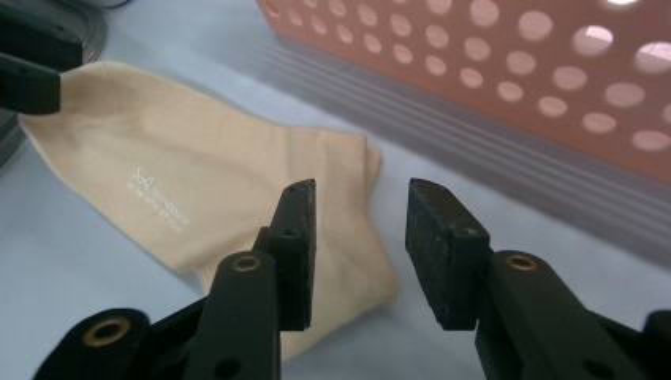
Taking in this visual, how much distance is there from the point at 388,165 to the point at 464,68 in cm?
4.9

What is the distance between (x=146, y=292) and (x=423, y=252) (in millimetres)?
128

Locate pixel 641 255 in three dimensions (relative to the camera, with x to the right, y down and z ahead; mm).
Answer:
(106, 23, 118)

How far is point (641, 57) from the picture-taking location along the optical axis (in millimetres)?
89

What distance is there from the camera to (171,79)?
202 mm

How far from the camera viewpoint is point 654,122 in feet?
0.339

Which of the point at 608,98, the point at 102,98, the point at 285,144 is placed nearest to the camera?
the point at 608,98

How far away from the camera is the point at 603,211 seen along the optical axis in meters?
0.126

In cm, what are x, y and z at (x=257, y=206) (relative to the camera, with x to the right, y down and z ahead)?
(-3.4, 0.7, 15.0)

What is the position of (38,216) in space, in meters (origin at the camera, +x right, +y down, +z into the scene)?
(-0.160, 0.014, 0.184)

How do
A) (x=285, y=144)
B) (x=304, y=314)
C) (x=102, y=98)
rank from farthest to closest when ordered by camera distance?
1. (x=102, y=98)
2. (x=285, y=144)
3. (x=304, y=314)

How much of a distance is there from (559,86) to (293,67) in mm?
125

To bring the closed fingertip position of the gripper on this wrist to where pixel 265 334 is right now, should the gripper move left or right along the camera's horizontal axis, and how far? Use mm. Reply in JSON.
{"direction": "left", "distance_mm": 19}

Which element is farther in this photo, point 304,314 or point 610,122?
point 610,122

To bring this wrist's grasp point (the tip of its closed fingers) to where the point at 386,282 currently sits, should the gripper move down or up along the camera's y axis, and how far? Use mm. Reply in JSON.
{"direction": "down", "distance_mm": 25}

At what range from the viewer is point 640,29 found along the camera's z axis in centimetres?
8.4

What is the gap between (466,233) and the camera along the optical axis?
0.072m

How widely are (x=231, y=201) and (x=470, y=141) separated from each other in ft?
0.356

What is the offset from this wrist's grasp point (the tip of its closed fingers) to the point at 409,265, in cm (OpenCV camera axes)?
(1.8, 2.1, 1.1)

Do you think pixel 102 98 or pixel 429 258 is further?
pixel 102 98

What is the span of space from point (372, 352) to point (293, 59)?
15.0 cm

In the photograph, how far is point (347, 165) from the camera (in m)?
0.140

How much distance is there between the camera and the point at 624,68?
0.094 meters

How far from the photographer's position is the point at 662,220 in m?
0.121

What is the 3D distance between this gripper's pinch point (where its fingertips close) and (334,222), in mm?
16

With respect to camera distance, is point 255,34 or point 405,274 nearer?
point 405,274

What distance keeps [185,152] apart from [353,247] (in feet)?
0.344
